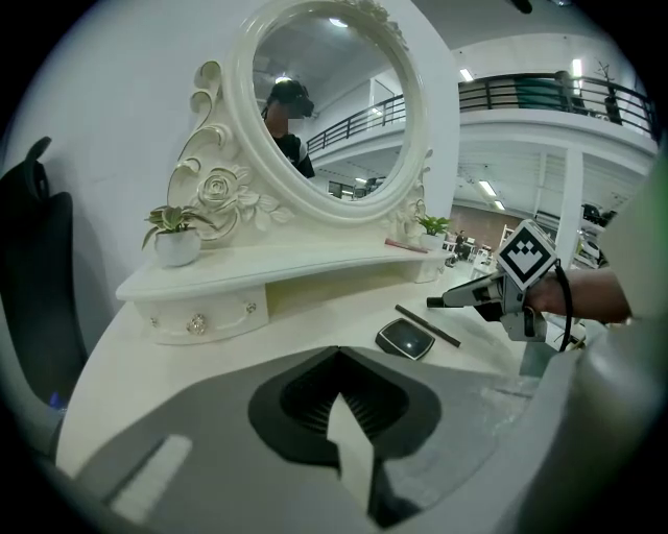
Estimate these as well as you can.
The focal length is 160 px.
Prompt: How far off is pixel (353, 136) from whoever took this picture? A rough figure will do.
Response: Estimated at 3648 mm.

Prompt: How far off is pixel (401, 249) from whoever took this picture? A rough figure will do.
Response: Estimated at 376 mm.

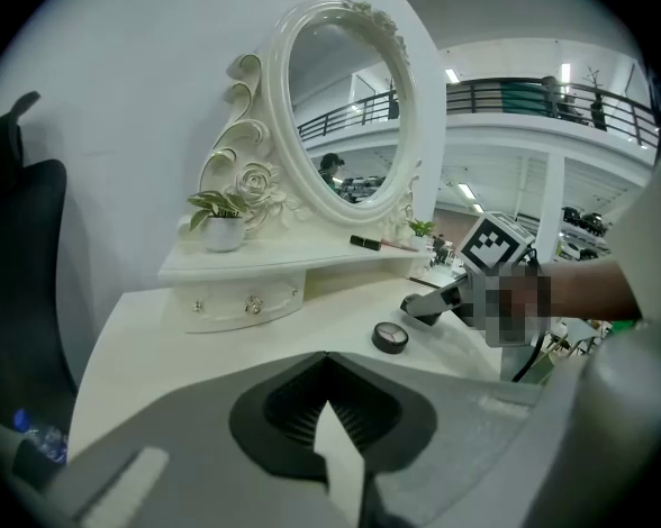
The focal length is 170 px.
Prompt: How far off is pixel (346, 260) from whoever took this picture? A rough figure will do.
Response: Estimated at 285 mm.

Prompt: How far off is pixel (315, 235) from whoever took this picture? A rough figure will do.
Response: Estimated at 373 mm.

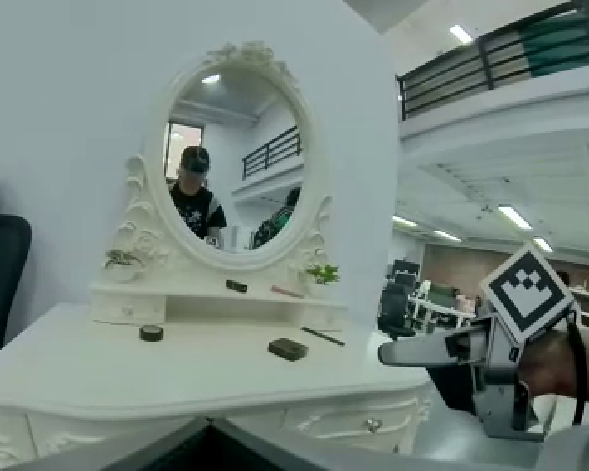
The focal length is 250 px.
Prompt: How far off is pixel (319, 466) from whoever took this picture? A rough figure will do.
Response: Estimated at 57 mm.

Prompt: How far off is pixel (262, 92) from whoever took this picture? A rough figure will do.
Response: Estimated at 818 mm.

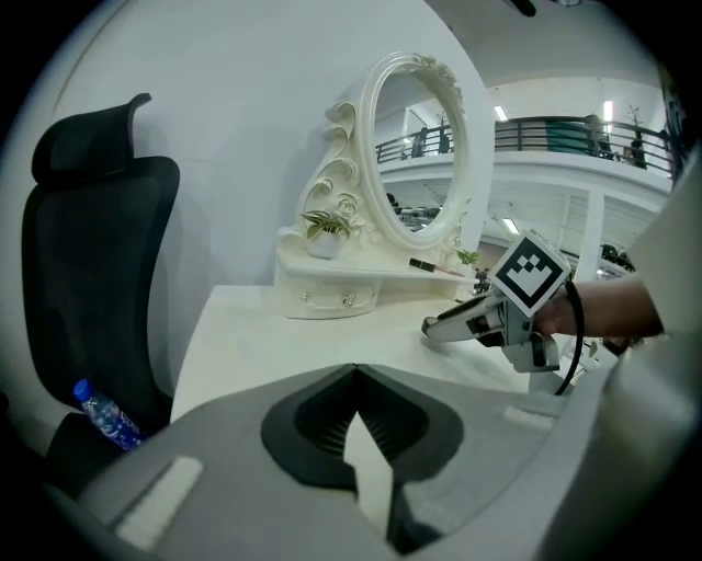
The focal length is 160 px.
Prompt: How far off is pixel (239, 277) from whoever took this picture? A rough figure will do.
Response: Estimated at 343 mm.

Prompt: How far off is pixel (340, 265) from whoever took this picture? A rough figure will do.
Response: Estimated at 252 mm.

